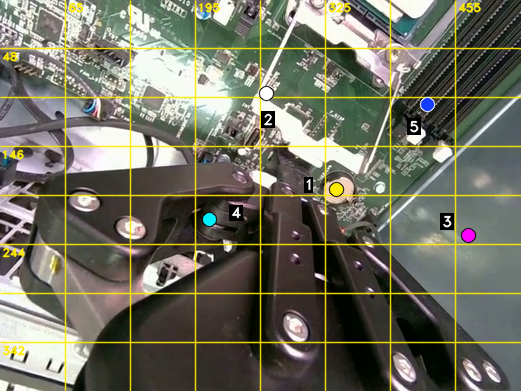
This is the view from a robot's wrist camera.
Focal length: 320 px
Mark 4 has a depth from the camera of 10.9 centimetres.
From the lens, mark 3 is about 15.9 centimetres away.
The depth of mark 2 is 17.7 centimetres.
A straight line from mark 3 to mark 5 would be 7.2 centimetres long.
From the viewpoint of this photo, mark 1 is 20.4 centimetres away.
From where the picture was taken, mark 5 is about 17.5 centimetres away.
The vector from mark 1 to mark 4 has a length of 11.5 centimetres.
